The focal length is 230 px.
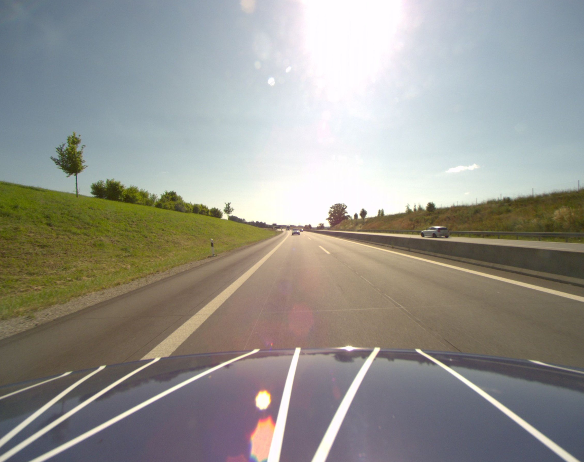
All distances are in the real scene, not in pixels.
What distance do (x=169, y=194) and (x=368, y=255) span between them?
38432mm

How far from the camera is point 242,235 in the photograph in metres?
41.7

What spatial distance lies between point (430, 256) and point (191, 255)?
15114 millimetres

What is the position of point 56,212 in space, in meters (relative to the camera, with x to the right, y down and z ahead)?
(-12.74, -1.02, 13.05)

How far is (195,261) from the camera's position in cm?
1305

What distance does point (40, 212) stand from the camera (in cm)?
1200

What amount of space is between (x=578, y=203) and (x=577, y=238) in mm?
6538

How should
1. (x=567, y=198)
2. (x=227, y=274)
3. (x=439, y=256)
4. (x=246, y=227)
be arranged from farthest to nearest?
(x=246, y=227) → (x=567, y=198) → (x=439, y=256) → (x=227, y=274)

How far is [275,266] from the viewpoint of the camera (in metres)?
10.3

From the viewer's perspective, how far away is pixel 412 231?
4173 cm

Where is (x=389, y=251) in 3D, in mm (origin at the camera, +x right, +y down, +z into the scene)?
(6123, 1268, 14468)

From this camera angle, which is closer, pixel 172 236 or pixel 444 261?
pixel 444 261

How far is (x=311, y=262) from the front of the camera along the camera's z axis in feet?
36.3

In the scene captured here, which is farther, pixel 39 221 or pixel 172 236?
pixel 172 236

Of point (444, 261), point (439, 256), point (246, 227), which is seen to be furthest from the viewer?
point (246, 227)

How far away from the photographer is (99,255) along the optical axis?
1179cm

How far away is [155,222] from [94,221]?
6580 millimetres

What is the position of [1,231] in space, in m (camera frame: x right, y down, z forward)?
(-11.28, 0.01, 9.43)

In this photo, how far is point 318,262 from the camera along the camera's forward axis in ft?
35.9

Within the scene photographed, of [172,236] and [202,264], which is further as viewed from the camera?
[172,236]

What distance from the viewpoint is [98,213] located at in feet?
52.4

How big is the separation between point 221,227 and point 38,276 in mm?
28962

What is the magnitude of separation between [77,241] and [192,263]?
5304 millimetres
